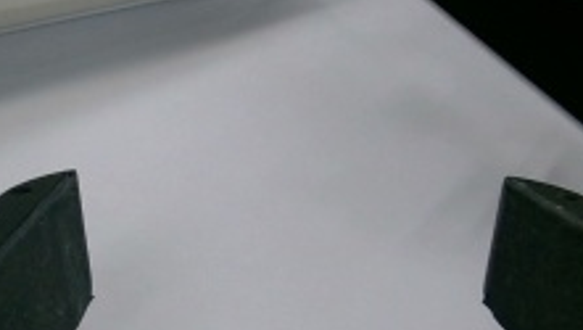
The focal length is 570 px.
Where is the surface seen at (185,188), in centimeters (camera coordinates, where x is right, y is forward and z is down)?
(-4.8, 25.5, 1.1)

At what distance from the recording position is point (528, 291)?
0.10m

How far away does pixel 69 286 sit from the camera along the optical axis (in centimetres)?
9.3

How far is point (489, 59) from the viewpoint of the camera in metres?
0.50

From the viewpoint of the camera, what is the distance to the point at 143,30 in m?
0.32

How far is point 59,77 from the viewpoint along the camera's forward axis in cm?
26.5

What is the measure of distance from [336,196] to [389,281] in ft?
0.17

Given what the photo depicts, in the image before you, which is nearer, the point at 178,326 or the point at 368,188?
the point at 178,326

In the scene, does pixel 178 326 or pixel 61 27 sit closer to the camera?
pixel 178 326

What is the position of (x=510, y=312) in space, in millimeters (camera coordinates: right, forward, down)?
(39, 103, 27)

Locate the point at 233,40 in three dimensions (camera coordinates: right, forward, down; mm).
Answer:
(-36, 350, -73)

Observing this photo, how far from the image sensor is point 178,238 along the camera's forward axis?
23.5 cm

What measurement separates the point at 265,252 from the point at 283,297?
23 mm

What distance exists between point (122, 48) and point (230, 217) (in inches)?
4.41

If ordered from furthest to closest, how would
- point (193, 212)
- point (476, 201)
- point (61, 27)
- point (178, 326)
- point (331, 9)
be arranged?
point (331, 9) → point (476, 201) → point (61, 27) → point (193, 212) → point (178, 326)

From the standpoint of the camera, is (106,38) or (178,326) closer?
(178,326)

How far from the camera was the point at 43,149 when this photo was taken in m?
0.23

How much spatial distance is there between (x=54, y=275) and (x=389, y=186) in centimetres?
25.4

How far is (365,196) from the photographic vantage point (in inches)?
12.15

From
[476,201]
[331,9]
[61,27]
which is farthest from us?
[331,9]

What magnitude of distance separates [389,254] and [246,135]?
94mm

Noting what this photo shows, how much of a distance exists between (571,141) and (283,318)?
335mm

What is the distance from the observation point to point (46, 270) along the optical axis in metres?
0.08
